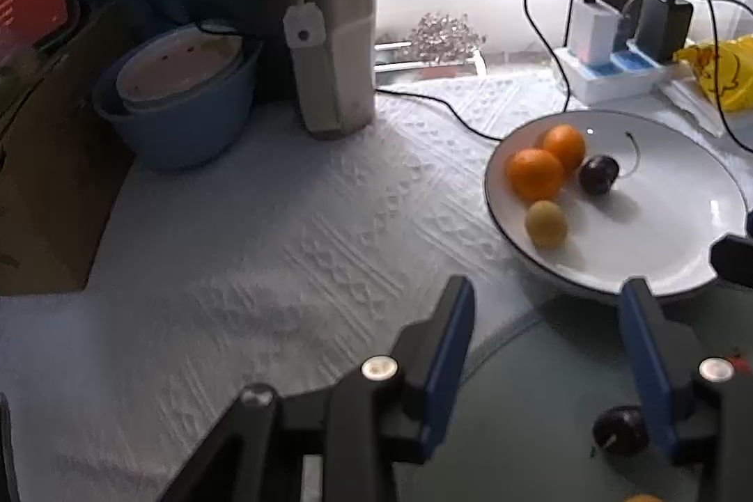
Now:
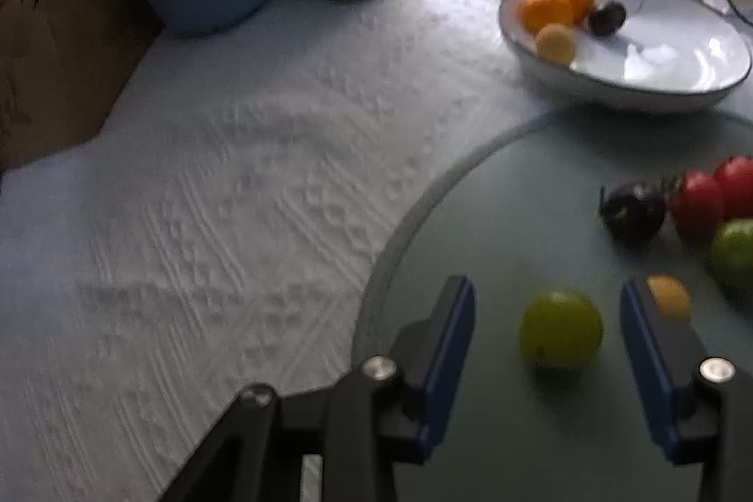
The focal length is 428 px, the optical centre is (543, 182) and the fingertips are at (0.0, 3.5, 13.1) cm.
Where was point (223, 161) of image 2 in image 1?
[221, 353]
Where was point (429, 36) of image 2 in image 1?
[413, 196]
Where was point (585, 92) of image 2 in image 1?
[577, 295]
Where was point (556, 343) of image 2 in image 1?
out of view
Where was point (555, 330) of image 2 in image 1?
out of view
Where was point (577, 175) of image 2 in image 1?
[570, 384]
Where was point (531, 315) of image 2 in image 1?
out of view
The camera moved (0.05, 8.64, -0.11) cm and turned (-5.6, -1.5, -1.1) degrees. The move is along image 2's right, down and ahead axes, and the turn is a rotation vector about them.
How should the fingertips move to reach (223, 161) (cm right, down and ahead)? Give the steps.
Match in image 1: (221, 353)
Lens distortion: too large to triangulate
Depth by eye ~ 18.8 cm
Right of the camera ~ -17.8 cm
Down from the camera ~ -1.1 cm
From the fingertips = (right, down, depth) - fingertips = (-17.8, -1.1, 18.8) - (0.0, 3.5, 13.1) = (-17.8, -4.6, 5.7) cm
Between the fingers? no
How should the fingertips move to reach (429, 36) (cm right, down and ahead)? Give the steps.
Match in image 1: (413, 196)
Lens distortion: too large to triangulate
Depth by eye ~ 29.0 cm
Right of the camera ~ -8.3 cm
Down from the camera ~ -10.6 cm
From the fingertips = (right, down, depth) - fingertips = (-8.3, -10.6, 29.0) - (0.0, 3.5, 13.1) = (-8.3, -14.1, 15.9) cm
Between the fingers? no
